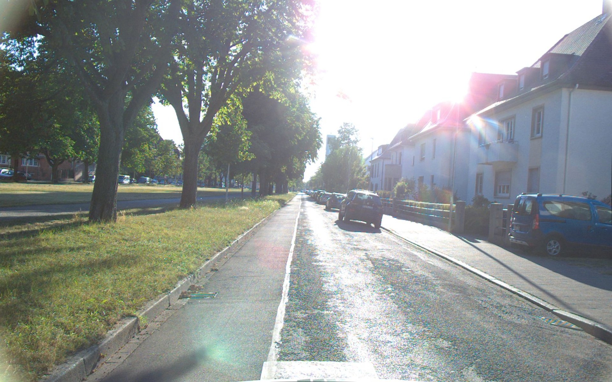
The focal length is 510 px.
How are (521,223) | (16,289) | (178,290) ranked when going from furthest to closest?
1. (521,223)
2. (178,290)
3. (16,289)

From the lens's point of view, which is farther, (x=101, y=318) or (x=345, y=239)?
(x=345, y=239)

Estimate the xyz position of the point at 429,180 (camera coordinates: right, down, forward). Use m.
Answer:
(10.96, -0.67, 47.54)

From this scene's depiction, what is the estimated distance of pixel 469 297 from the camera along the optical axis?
858 cm

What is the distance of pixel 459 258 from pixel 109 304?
1091 centimetres

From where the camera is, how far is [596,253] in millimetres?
16515

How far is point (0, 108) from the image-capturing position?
2004 cm

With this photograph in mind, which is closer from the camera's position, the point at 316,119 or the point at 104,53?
the point at 104,53

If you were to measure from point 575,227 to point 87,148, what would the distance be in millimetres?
56186

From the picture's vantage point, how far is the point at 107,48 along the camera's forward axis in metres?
8.92

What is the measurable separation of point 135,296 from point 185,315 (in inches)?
26.6

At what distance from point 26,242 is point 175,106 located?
13.0m

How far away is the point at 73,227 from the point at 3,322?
776cm

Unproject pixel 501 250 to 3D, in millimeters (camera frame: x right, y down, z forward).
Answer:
(6225, 1940, 16840)

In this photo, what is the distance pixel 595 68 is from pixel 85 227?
937 inches

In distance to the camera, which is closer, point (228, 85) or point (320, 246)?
point (320, 246)

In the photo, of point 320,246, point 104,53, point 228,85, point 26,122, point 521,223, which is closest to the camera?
point 104,53

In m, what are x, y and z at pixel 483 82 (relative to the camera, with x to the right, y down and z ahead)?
(16.29, -9.48, 48.59)

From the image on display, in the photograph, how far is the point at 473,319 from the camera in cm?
680

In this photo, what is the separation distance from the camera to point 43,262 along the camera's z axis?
7995 millimetres

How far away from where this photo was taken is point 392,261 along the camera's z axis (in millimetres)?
12191

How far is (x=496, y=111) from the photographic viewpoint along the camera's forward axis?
1260 inches

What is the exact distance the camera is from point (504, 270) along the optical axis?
41.4 feet
